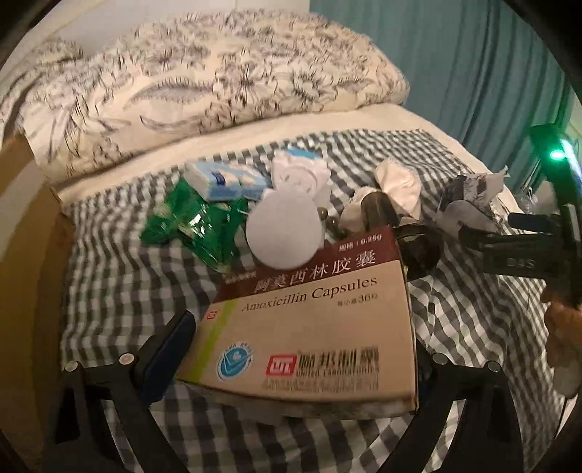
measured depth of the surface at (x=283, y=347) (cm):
7.7
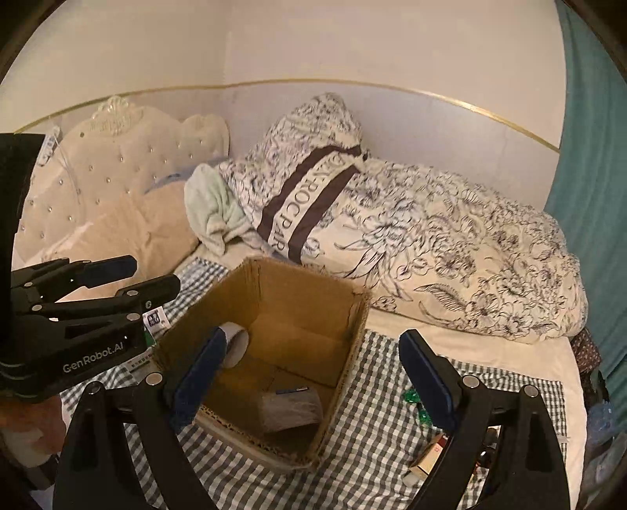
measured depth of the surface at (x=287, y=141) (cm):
71.6
